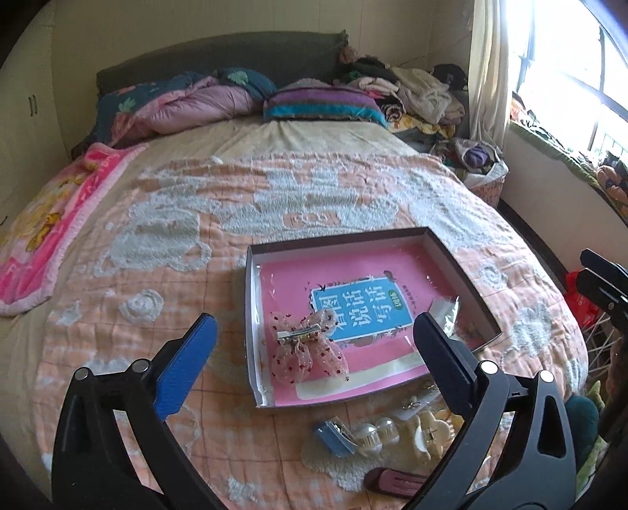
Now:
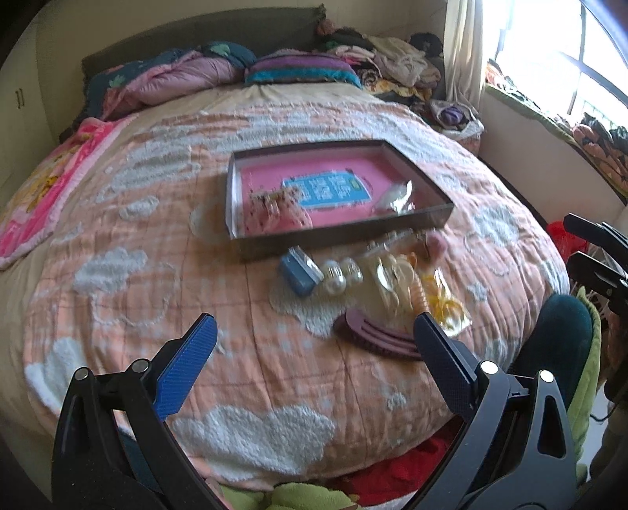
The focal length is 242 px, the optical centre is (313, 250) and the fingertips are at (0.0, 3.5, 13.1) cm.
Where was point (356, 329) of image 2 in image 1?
[387, 489]
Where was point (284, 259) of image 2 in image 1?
[318, 430]
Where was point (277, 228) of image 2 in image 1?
[309, 379]
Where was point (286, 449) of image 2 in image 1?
out of view
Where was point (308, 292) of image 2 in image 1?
[343, 458]
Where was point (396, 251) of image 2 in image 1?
[437, 406]
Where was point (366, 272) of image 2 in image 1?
[403, 430]
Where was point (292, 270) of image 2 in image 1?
[327, 441]
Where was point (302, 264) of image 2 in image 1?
[338, 435]
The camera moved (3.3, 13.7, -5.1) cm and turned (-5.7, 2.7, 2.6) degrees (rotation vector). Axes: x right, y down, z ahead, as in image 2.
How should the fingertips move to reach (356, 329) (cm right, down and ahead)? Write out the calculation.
Match in image 1: (387, 489)
Lens distortion: too large to triangulate
Depth ≈ 21.0 cm
Right of the camera ≈ 3.9 cm
Down from the camera ≈ 7.2 cm
Offset = (right, down, depth) − fingertips = (3.9, 7.2, 21.0) − (0.0, 3.5, 13.1) = (3.9, 3.7, 7.9) cm
If I closed now, would that point be between the fingertips? no
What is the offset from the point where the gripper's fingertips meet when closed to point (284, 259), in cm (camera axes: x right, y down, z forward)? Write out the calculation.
Match in image 1: (318, 430)
Lens distortion: too large to triangulate
Depth ≈ 24.0 cm
Right of the camera = (x − centre x) × depth ÷ focal length = (284 − 313) × 24.0 ÷ 242 = -2.9 cm
Down from the camera = (y − centre y) × depth ÷ focal length = (259 − 250) × 24.0 ÷ 242 = 0.9 cm
Offset = (right, down, depth) − fingertips = (-2.9, 0.9, 24.0) − (0.0, 3.5, 13.1) = (-2.9, -2.6, 10.9) cm
If I closed now, would that point be between the fingertips? no
